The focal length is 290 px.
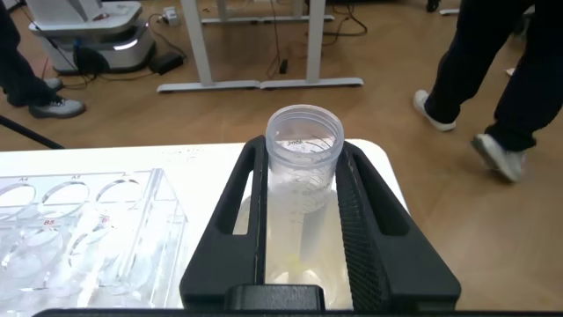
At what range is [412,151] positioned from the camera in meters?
1.286

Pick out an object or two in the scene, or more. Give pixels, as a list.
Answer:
- tube (303,163)
- yellow trace (296,261)

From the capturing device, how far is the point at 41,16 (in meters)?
1.558

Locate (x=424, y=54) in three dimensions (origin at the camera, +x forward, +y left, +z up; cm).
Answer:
(186.4, -95.6, 70.5)

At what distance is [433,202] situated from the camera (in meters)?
1.100

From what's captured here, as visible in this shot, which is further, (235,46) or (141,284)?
(235,46)

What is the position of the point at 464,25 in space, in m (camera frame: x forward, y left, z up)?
(0.995, -0.652, 0.477)

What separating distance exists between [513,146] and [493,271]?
0.481 metres

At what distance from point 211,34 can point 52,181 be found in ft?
7.177

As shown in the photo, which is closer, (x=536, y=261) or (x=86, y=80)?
(x=536, y=261)

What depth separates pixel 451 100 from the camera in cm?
120.5

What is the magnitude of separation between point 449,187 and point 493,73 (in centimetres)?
103.4

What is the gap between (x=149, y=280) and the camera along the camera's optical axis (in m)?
0.202

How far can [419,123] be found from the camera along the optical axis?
4.627 feet

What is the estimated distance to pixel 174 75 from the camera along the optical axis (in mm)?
1757

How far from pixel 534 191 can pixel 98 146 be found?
189.9 cm

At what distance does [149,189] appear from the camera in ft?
0.640

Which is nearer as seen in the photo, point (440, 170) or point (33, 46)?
point (440, 170)
